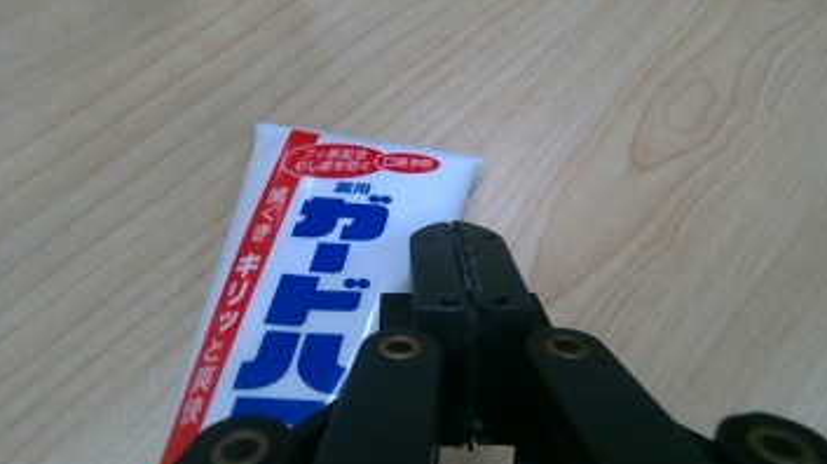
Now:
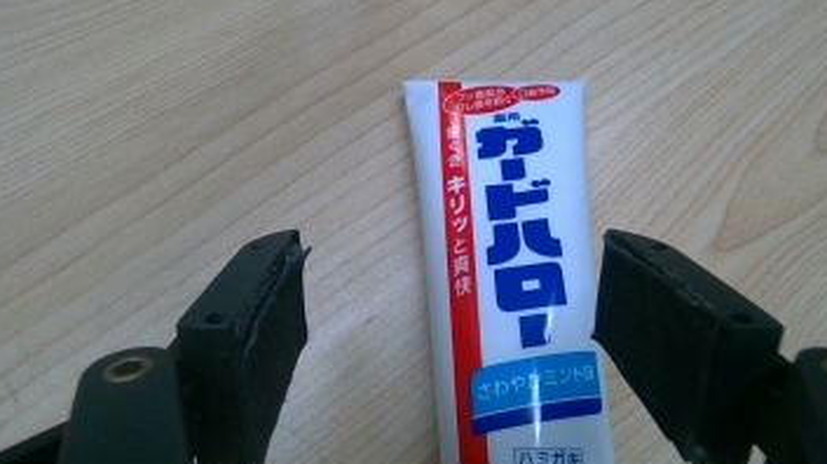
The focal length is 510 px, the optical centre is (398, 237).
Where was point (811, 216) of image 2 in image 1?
[636, 248]
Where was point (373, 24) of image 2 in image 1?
[96, 81]
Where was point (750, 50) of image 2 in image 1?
[550, 61]
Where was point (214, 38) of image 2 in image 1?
out of view
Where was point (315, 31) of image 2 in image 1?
[19, 97]
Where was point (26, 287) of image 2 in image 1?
out of view
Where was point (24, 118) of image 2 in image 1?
out of view
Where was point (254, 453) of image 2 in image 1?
on the gripper
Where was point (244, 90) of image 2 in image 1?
out of view
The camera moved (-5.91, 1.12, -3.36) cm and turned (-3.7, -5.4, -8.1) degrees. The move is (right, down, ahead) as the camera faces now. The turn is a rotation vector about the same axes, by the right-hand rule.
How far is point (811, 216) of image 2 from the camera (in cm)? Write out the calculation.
Match in image 1: (636, 248)
Lens distortion: small
Corrected for the turn = (636, 248) rotated by (3.7, 5.4, 8.1) degrees = (695, 253)
Parallax in x = 695 - 811 = -116 px
Pixels from centre = 695 - 398 = 297 px
Depth = (focal length * move right - pixels from centre * move ahead) / parallax = (510 * (-5.91) - 297 * (-3.36)) / (-116) = (-3014.1 - (-997.92)) / (-116) = -2016.18 / (-116) = 17.4 cm
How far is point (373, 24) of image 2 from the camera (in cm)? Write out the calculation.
Match in image 1: (96, 81)
Lens distortion: small
Corrected for the turn = (96, 81) rotated by (3.7, 5.4, 8.1) degrees = (177, 16)
Parallax in x = 177 - 373 = -196 px
Pixels from centre = 177 - 398 = -221 px
Depth = (focal length * move right - pixels from centre * move ahead) / parallax = (510 * (-5.91) - (-221) * (-3.36)) / (-196) = (-3014.1 - 742.56) / (-196) = -3756.66 / (-196) = 19.2 cm
